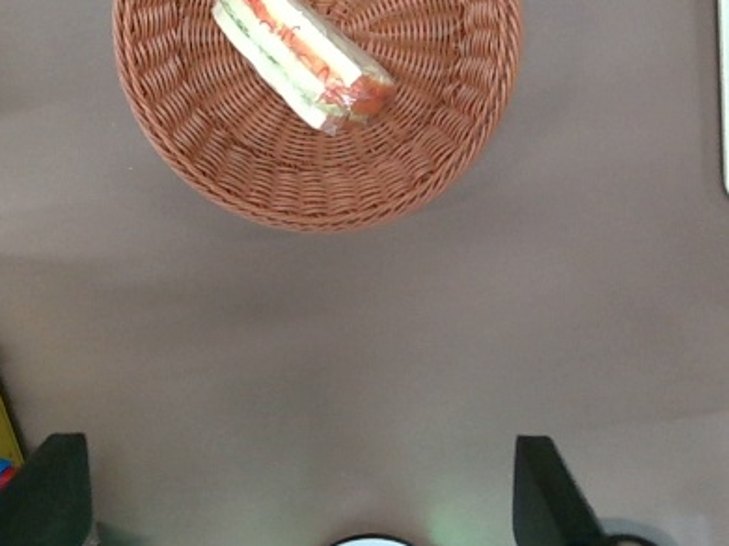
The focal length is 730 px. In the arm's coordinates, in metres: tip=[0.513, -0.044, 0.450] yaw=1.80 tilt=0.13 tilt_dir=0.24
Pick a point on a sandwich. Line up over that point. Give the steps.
Sandwich: pixel (301, 47)
Going straight down, the gripper lands at: (341, 115)
Error right in the picture ≈ -0.023 m
Error up in the picture ≈ 0.063 m
Picture right, in the arm's axes = (cos(yaw), sin(yaw)) = (cos(1.80), sin(1.80)) = (-0.227, 0.974)
Picture up, in the arm's axes = (-sin(yaw), cos(yaw)) = (-0.974, -0.227)
Move = error right × picture right + error up × picture up = -0.023 × (-0.227, 0.974) + 0.063 × (-0.974, -0.227) = (-0.056, -0.037) m
Target = tip + move = (0.513, -0.044) + (-0.056, -0.037) = (0.457, -0.081) m
Length of the move = √((-0.056)² + (-0.037)²) = 0.067 m
Lined up to begin with (within 0.02 m)? 0.067 ≥ 0.02, so no
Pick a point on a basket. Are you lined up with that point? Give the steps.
Basket: pixel (189, 138)
Going straight down, the gripper lands at: (341, 115)
Error right in the picture ≈ -0.117 m
Error up in the picture ≈ -0.010 m
Picture right, in the arm's axes = (cos(yaw), sin(yaw)) = (cos(1.80), sin(1.80)) = (-0.227, 0.974)
Picture up, in the arm's axes = (-sin(yaw), cos(yaw)) = (-0.974, -0.227)
Move = error right × picture right + error up × picture up = -0.117 × (-0.227, 0.974) + (-0.010) × (-0.974, -0.227) = (0.036, -0.112) m
Target = tip + move = (0.513, -0.044) + (0.036, -0.112) = (0.549, -0.156) m
Length of the move = √(0.036² + (-0.112)²) = 0.118 m
Lined up (within 0.02 m)? 0.118 ≥ 0.02, so no
